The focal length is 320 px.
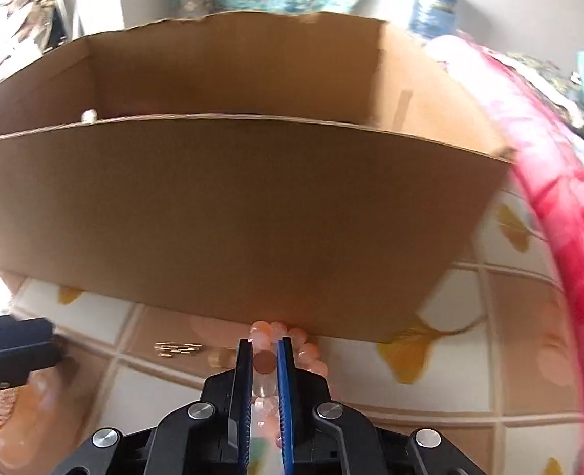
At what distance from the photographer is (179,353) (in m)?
0.13

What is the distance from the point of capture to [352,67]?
0.769 ft

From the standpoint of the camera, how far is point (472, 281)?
16.2 centimetres

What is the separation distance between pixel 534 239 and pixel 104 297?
0.29m

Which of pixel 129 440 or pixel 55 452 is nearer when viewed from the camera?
pixel 129 440

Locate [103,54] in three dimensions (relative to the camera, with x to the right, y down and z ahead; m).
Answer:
(-0.177, -0.187, 0.229)

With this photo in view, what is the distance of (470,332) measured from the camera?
14.0cm

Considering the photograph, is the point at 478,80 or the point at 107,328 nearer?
the point at 107,328

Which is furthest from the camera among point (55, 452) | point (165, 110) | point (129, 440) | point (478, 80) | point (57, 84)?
point (478, 80)

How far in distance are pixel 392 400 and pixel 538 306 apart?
11.8cm

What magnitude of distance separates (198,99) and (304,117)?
101mm

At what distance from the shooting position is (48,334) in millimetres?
114

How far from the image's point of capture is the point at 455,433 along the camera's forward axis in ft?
0.35

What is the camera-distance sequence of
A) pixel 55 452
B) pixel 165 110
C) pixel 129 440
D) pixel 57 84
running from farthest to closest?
pixel 165 110, pixel 57 84, pixel 55 452, pixel 129 440

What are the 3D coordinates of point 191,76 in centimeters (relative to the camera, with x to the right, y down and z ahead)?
(-8.8, -15.1, 25.2)

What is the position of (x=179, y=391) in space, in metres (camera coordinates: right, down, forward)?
(-0.047, 0.065, 0.116)

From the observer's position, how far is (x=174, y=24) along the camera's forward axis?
215 mm

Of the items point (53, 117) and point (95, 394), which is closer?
point (95, 394)

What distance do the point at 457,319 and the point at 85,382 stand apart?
0.19 m

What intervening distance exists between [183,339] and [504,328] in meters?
0.17

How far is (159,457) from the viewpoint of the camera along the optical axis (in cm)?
5.0

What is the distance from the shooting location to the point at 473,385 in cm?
12.1

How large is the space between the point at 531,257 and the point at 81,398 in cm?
27.9
